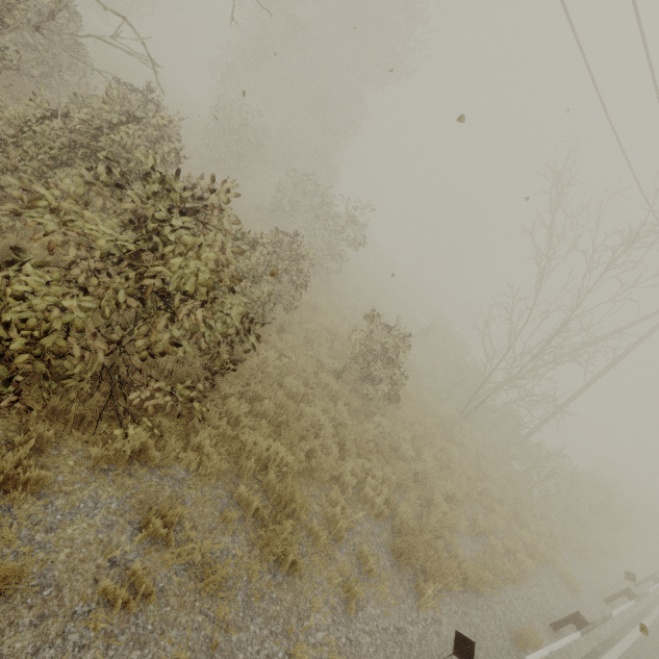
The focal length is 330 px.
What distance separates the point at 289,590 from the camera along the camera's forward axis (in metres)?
4.35

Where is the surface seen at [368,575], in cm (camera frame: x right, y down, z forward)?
(62, 394, 532)

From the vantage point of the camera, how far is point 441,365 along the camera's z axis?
19120 millimetres

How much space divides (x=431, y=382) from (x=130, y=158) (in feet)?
42.4

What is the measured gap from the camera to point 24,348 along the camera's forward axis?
3.21 metres

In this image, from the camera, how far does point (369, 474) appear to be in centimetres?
758

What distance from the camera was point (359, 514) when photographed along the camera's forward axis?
568 cm

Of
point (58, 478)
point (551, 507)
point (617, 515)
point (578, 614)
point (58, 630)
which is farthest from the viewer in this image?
point (617, 515)

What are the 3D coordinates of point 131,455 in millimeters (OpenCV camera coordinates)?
(-2568, 1641, 4335)

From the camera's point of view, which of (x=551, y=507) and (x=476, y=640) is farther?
(x=551, y=507)

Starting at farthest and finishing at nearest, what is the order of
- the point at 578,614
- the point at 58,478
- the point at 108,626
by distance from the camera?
the point at 578,614 → the point at 58,478 → the point at 108,626

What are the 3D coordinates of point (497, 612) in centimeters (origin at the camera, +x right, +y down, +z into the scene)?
(338, 571, 669)

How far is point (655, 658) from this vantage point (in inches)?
367

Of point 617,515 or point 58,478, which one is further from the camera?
point 617,515

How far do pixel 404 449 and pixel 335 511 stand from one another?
3.96 m

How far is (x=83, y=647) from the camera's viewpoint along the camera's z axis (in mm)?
2855

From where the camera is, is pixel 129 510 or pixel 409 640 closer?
pixel 129 510

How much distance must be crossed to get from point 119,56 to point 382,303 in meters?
29.7

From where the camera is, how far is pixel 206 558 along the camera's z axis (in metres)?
3.99

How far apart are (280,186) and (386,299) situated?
11.0 meters

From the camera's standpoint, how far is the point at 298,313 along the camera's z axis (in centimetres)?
1082
